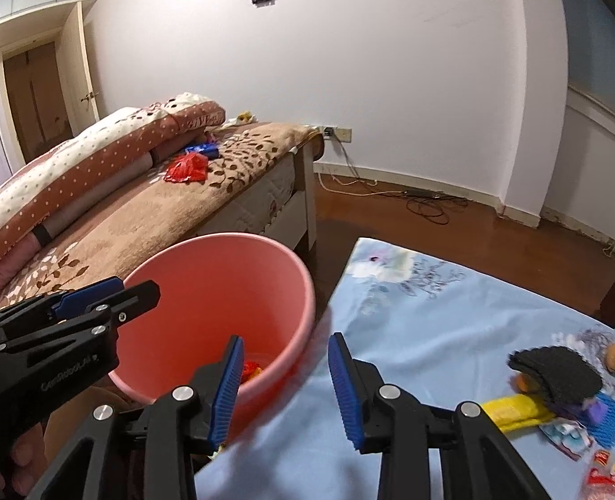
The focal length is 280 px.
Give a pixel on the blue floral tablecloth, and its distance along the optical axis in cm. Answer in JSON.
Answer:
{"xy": [423, 318], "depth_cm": 25.8}

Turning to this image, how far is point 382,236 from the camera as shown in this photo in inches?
48.59

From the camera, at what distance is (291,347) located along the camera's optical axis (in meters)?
0.196

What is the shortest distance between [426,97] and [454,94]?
168 millimetres

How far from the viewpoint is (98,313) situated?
102mm

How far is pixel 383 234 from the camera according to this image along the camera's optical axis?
1.246 m

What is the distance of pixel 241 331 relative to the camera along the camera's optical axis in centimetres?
37.9

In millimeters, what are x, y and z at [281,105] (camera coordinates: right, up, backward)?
(-152, 936, -1597)

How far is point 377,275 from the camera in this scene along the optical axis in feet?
0.981

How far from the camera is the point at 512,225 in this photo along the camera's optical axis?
1299 millimetres

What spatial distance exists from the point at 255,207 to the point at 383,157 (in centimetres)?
118.6

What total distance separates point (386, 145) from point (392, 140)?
47 millimetres

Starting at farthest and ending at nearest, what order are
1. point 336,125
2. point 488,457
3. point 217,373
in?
point 336,125, point 217,373, point 488,457

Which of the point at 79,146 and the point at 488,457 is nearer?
the point at 488,457

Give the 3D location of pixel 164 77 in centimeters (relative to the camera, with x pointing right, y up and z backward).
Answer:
(-110.1, 141.6, -166.7)

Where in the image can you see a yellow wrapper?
(514,409)

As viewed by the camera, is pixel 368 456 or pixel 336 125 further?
pixel 336 125

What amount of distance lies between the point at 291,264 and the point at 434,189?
1.541 metres

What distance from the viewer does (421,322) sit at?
25.5cm
